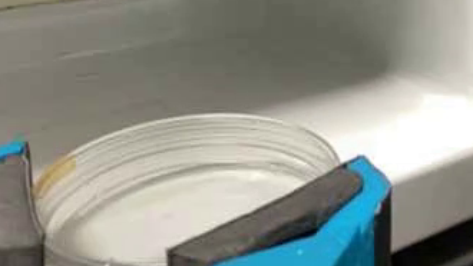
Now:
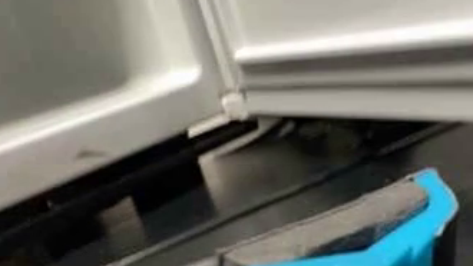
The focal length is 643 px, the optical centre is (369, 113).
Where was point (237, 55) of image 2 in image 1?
out of view
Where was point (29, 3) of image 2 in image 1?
out of view
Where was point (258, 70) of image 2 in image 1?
out of view
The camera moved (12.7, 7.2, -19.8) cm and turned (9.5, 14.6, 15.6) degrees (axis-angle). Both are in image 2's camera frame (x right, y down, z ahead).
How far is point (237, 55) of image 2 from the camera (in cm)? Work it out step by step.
In image 1: out of view, so can't triangulate
Depth by eye ≈ 43.9 cm
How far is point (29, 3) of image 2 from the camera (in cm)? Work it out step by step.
In image 1: out of view, so can't triangulate
Depth by eye ≈ 61.8 cm
